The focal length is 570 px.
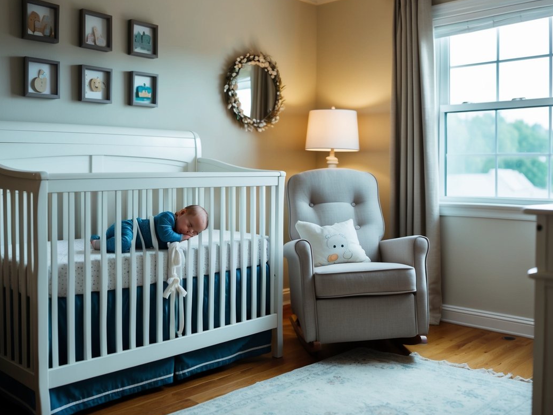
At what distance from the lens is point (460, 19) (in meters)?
3.46

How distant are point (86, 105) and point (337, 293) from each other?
1.56 metres

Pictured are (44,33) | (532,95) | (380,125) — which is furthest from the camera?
(380,125)

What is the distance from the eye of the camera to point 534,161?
330 centimetres

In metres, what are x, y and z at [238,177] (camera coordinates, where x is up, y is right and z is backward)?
(0.14, -0.18, -2.64)

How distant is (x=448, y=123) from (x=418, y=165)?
0.38m

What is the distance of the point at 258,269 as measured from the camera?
286 cm

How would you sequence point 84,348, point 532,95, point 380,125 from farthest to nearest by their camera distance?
1. point 380,125
2. point 532,95
3. point 84,348

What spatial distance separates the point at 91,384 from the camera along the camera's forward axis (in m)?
2.21

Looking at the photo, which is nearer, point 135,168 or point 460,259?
point 135,168

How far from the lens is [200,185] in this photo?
248cm

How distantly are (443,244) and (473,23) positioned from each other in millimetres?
1356

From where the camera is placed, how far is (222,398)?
7.70 feet

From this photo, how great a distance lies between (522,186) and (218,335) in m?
1.98

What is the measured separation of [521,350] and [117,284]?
2.13 m

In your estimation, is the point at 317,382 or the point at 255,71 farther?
the point at 255,71

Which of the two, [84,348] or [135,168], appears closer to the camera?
[84,348]

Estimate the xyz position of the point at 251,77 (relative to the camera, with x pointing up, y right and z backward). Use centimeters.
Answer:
(84, -16, -370)

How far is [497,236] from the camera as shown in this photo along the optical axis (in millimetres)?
3411

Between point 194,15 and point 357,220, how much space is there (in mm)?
1541

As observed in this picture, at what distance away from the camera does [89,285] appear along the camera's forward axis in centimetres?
214

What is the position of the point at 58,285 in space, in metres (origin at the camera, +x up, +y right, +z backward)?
(-0.29, -0.80, -2.08)

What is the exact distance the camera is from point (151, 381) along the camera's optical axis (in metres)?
2.42
